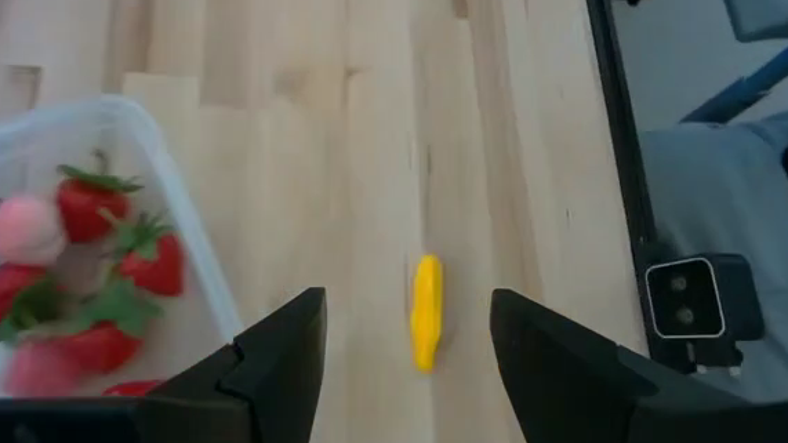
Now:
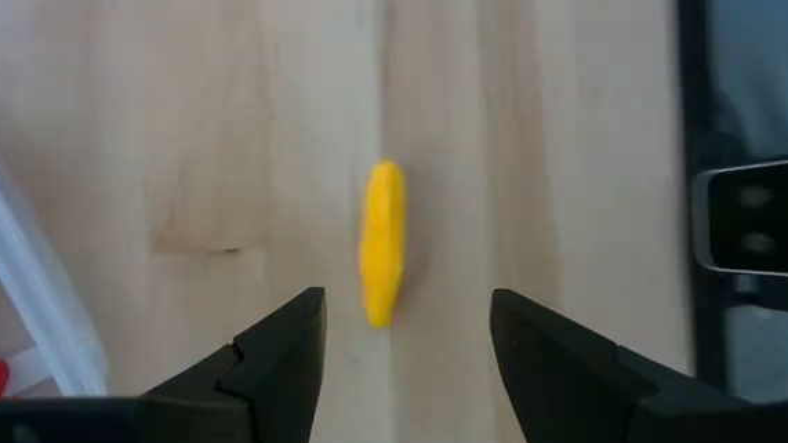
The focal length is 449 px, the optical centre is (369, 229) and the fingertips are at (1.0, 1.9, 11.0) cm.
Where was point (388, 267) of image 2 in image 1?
[432, 327]
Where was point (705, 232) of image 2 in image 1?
[653, 311]
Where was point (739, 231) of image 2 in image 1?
[674, 308]
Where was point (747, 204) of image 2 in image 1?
[675, 289]
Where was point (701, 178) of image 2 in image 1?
[646, 273]
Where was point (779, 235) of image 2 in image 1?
[697, 310]
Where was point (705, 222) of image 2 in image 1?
[652, 304]
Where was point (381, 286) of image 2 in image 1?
[426, 341]
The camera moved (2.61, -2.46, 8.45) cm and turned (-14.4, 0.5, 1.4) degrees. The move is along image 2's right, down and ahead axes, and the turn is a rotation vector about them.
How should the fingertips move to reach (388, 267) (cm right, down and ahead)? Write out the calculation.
Same point in image 1: (432, 327)
Lens distortion: small
Corrected for the turn = (432, 327) rotated by (14.4, -0.5, -1.4) degrees = (428, 211)
Parallax in y = 211 - 267 = -56 px
Pixels from centre = 211 - 229 = -18 px
Depth = (focal length · move down - pixels from centre · move ahead) / parallax = (449 · (-2.46) - (-18) · 8.45) / (-56) = (-1104.54 - (-152.1)) / (-56) = -952.44 / (-56) = 17.0 cm
Right of the camera = (x - centre x) · depth / focal length = (388 - 369) · 17.0 / 449 = 0.7 cm
Down from the camera = (y - centre y) · depth / focal length = (267 - 229) · 17.0 / 449 = 1.4 cm
Offset = (right, down, depth) - fingertips = (0.7, 1.4, 17.0) - (1.0, 1.9, 11.0) = (-0.3, -0.5, 6.0) cm
Between the fingers? no
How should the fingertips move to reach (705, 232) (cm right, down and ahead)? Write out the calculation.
Same point in image 1: (653, 311)
Lens distortion: small
Corrected for the turn = (653, 311) rotated by (14.4, -0.5, -1.4) degrees = (645, 190)
Parallax in x = 645 - 705 = -60 px
Pixels from centre = 645 - 369 = 276 px
Depth = (focal length · move right - pixels from centre · move ahead) / parallax = (449 · 2.61 - 276 · 8.45) / (-60) = (1171.89 - 2332.2) / (-60) = -1160.31 / (-60) = 19.3 cm
Right of the camera ≈ 14.7 cm
Down from the camera ≈ 0.1 cm
Offset = (right, down, depth) - fingertips = (14.7, 0.1, 19.3) - (1.0, 1.9, 11.0) = (13.7, -1.8, 8.3) cm
Between the fingers? no
